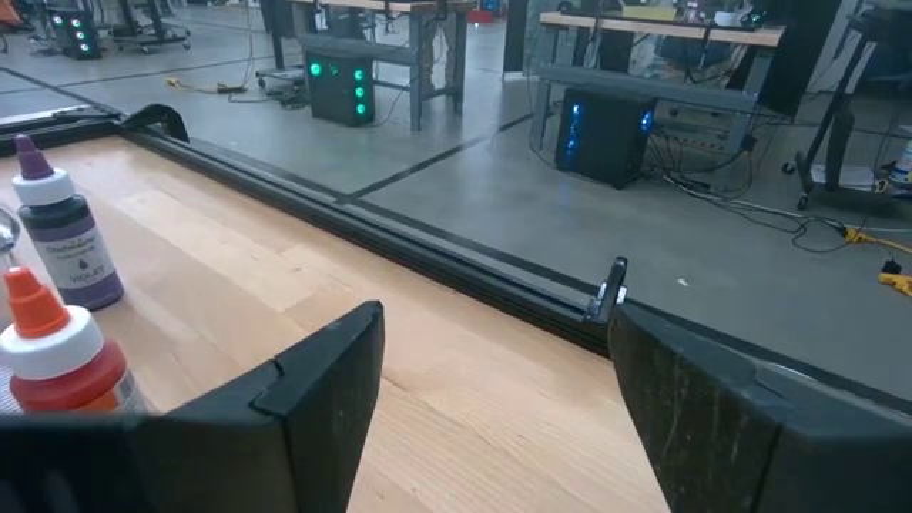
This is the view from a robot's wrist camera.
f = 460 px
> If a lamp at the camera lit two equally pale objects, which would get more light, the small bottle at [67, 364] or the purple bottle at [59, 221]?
the small bottle
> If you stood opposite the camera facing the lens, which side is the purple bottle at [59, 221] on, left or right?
right
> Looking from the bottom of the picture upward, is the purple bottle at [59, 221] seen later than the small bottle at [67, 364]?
yes
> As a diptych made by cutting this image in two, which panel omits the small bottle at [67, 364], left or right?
right
